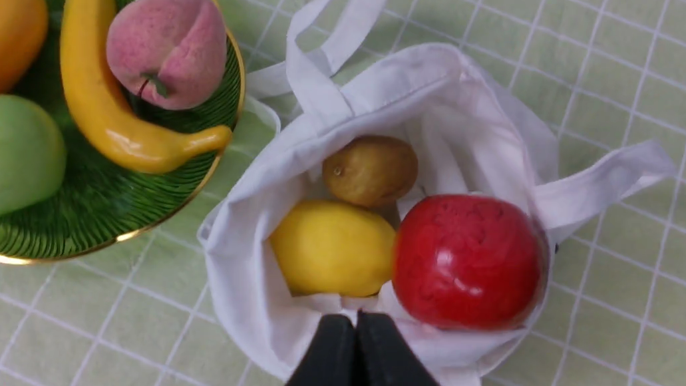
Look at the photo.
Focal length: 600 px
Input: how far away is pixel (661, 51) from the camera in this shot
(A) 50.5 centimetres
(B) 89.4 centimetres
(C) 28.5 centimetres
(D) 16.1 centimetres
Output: (A)
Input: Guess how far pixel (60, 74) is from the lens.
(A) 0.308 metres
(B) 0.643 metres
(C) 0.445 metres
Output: (C)
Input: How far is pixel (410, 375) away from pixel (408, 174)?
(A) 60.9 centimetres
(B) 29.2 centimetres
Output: (B)
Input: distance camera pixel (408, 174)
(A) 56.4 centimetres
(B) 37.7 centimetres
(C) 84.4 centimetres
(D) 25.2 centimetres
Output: (B)
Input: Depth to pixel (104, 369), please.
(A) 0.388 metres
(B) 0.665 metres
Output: (A)
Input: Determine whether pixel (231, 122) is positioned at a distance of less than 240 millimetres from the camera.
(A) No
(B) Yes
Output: (A)
